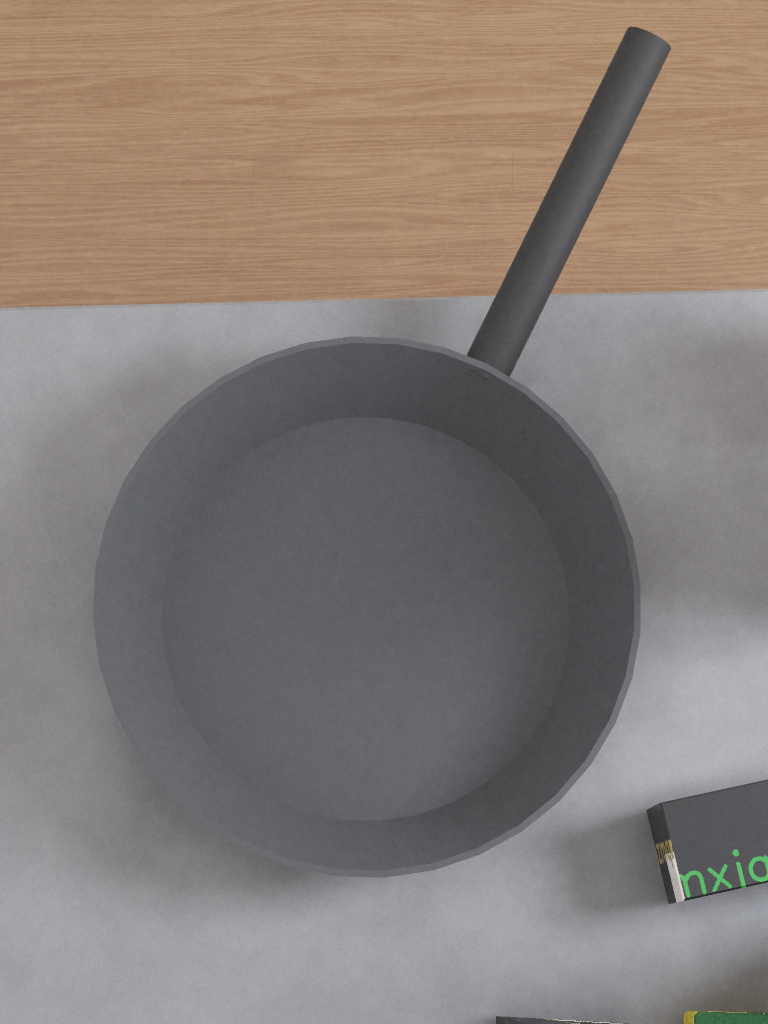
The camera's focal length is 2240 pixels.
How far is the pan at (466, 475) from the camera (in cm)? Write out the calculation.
True span ~ 19.5 cm
Edge pixels: (348, 337), (633, 671)
Apparent span = sqrt((633 - 348)**2 + (671 - 337)**2) = 439 px
Distance from the camera = focal length * true span / apparent span = 2240 * 19.5 / 439 = 99.5 cm
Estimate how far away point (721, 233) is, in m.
2.065
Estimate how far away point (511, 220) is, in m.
2.062
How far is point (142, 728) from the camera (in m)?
0.972
